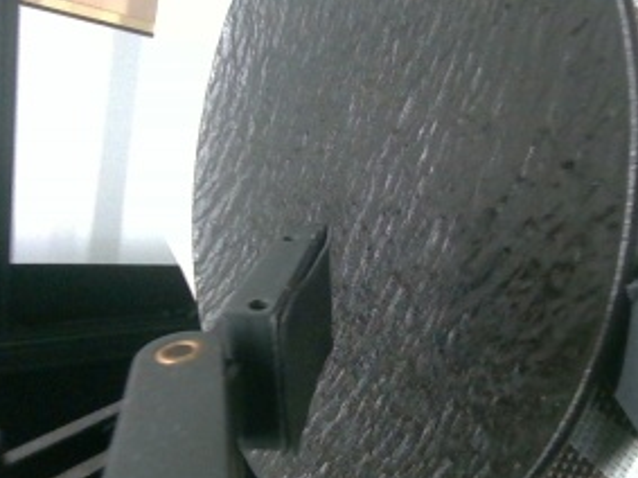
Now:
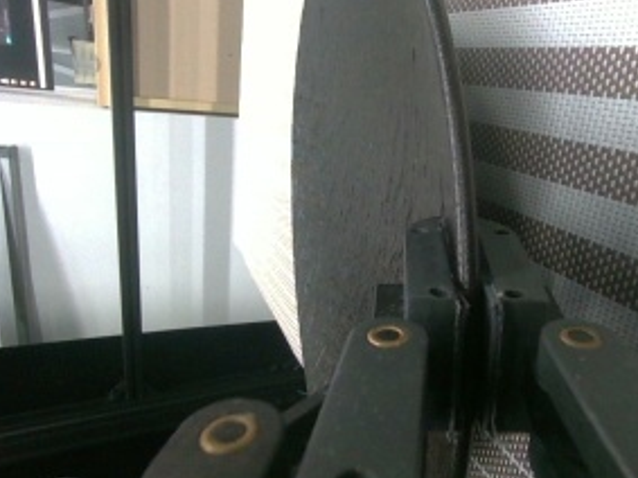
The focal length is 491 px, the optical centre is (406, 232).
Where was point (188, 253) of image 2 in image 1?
[76, 181]
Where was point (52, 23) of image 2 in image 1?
out of view
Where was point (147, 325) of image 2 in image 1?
[18, 256]
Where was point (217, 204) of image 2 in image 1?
[117, 130]
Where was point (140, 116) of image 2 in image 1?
[28, 12]
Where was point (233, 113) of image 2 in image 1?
[146, 31]
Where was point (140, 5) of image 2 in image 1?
out of view
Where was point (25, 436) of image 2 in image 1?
out of view
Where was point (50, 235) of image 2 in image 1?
out of view
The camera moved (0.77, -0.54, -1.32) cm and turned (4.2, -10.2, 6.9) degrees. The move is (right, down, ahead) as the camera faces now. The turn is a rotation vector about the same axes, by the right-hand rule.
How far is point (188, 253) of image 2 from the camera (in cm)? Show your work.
In image 1: (76, 181)
Lens distortion: small
Without the rotation = (76, 181) rotated by (-4.2, 10.2, -6.9) degrees = (190, 251)
Parallax in x = 190 - 188 = 2 px, too small to triangulate
Estimated depth ≈ 142.2 cm
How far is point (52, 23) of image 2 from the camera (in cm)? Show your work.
In image 1: out of view, so can't triangulate
Estimated depth ≈ 149.4 cm
